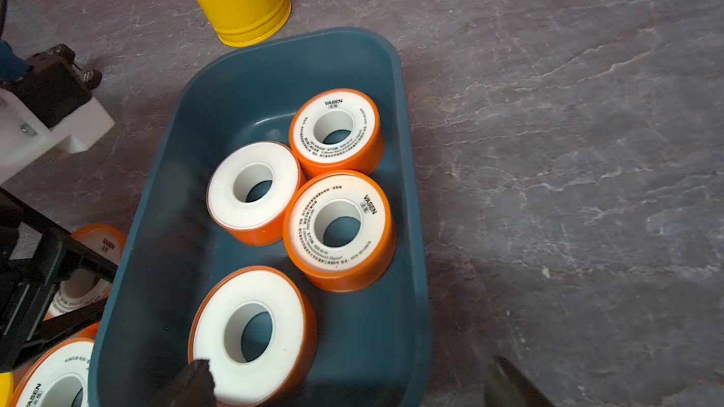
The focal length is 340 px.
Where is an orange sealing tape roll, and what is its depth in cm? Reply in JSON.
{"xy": [344, 268], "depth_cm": 19.9}
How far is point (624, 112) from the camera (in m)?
0.237
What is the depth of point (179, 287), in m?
0.221
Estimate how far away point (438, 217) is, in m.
0.231
